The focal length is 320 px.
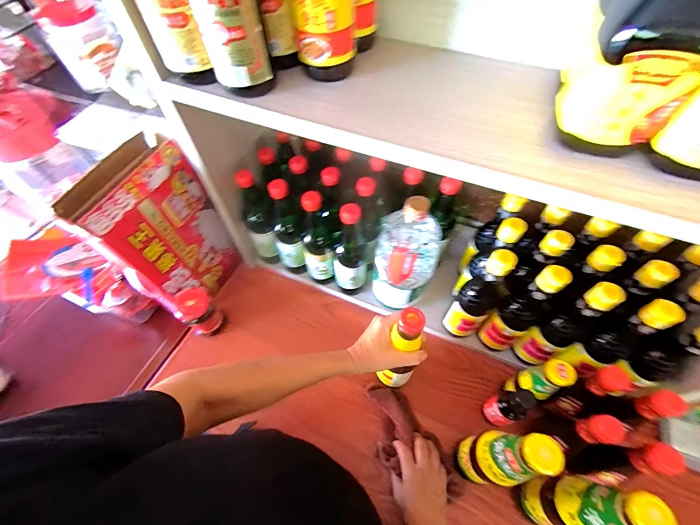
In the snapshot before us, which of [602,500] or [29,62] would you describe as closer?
[602,500]

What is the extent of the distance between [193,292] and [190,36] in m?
0.446

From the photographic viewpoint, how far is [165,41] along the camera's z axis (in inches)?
14.85

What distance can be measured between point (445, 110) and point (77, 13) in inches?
28.70

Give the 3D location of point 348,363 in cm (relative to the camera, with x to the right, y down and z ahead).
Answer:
(-0.2, 14.7, 46.9)

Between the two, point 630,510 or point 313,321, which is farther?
point 313,321

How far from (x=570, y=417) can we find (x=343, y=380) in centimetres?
39.4

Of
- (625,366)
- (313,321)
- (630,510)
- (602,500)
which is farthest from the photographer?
(313,321)

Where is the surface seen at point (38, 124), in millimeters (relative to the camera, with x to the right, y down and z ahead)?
(-745, -331, 770)

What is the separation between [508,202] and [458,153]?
0.847 ft

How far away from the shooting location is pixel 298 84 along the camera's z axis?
41.0cm

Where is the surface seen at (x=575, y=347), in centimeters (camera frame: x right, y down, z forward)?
(37.7, 14.2, 54.0)

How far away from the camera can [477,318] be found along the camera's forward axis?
0.590 meters

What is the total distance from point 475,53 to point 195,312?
63.7 cm

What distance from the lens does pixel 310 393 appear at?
62.6 cm

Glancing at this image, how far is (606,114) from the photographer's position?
0.295m

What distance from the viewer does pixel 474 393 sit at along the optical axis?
0.629 meters

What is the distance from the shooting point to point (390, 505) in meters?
0.543

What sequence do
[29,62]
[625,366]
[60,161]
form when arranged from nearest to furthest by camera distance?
[625,366] < [60,161] < [29,62]

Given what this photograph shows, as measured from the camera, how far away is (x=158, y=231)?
584mm

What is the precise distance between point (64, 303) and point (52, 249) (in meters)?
0.186

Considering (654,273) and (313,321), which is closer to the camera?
(654,273)

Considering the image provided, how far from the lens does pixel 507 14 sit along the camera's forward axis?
15.99 inches
